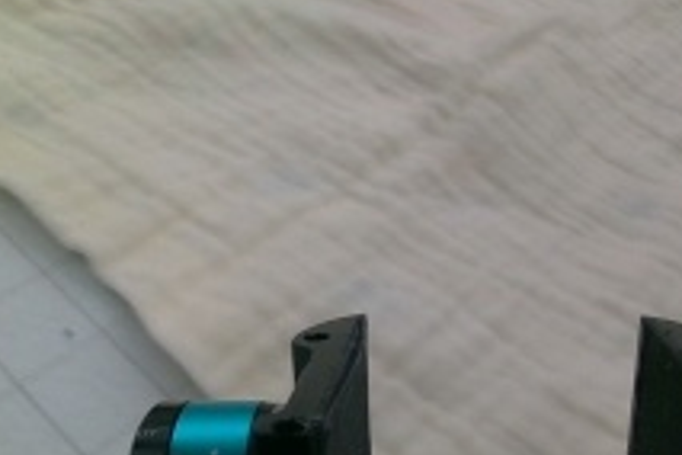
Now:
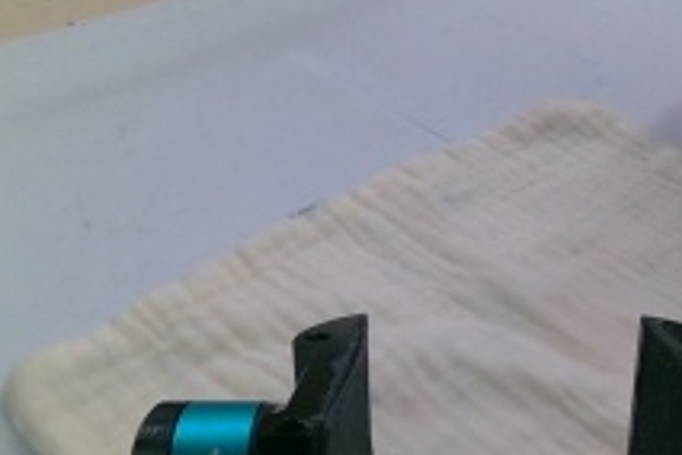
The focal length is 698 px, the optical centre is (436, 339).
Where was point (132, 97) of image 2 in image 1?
out of view
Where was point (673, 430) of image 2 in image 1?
on the gripper
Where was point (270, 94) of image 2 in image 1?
out of view
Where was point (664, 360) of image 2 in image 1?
on the gripper
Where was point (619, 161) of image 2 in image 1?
out of view
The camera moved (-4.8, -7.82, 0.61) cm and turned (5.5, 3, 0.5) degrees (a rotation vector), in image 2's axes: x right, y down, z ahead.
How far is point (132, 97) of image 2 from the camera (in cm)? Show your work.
In image 1: out of view, so can't triangulate
Depth ≈ 30.3 cm
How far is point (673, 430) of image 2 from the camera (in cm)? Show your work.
In image 1: it moves with the camera, so can't triangulate
Depth ≈ 9.4 cm
